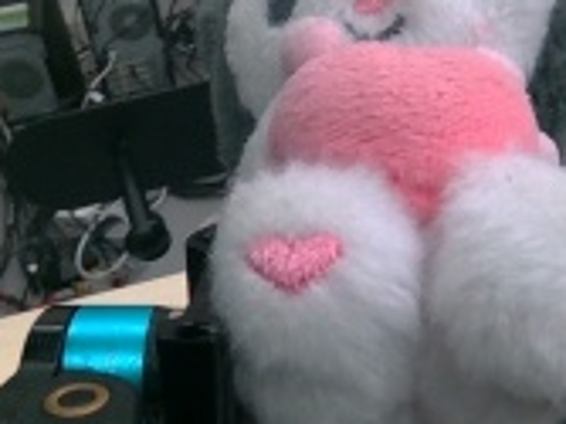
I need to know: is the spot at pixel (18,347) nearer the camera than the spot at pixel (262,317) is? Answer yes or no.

no

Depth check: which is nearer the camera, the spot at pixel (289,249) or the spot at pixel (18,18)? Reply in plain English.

The nearer one is the spot at pixel (289,249).

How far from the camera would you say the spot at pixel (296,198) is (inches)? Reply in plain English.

Around 2.9 inches.

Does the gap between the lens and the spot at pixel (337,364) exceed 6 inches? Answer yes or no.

no

